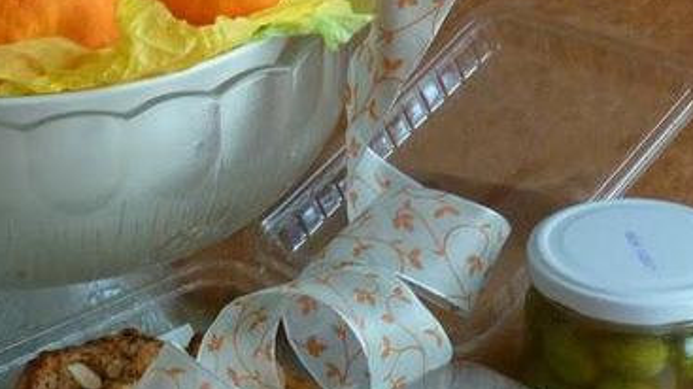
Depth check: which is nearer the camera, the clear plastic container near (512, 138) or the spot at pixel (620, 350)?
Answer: the spot at pixel (620, 350)
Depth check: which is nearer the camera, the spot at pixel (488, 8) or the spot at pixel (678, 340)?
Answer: the spot at pixel (678, 340)
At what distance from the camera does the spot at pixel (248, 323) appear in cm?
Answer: approximately 95.3 centimetres
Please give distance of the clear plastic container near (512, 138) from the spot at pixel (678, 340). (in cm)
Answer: approximately 18.7 centimetres
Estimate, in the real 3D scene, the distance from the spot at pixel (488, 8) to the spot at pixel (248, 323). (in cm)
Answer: approximately 22.5 centimetres
